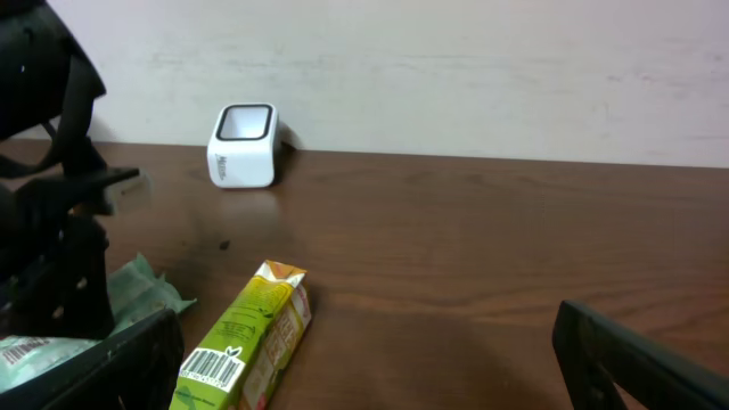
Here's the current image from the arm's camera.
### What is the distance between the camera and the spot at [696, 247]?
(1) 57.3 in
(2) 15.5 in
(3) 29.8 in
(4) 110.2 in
(2)

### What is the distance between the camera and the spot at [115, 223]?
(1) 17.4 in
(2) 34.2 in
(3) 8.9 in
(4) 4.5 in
(1)

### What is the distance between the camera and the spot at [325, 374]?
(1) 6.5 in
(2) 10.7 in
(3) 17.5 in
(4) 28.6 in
(2)

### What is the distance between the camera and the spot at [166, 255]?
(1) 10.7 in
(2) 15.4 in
(2)

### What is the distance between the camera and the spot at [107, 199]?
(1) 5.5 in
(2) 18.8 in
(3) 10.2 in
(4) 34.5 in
(3)

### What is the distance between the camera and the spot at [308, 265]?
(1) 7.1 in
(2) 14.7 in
(2)

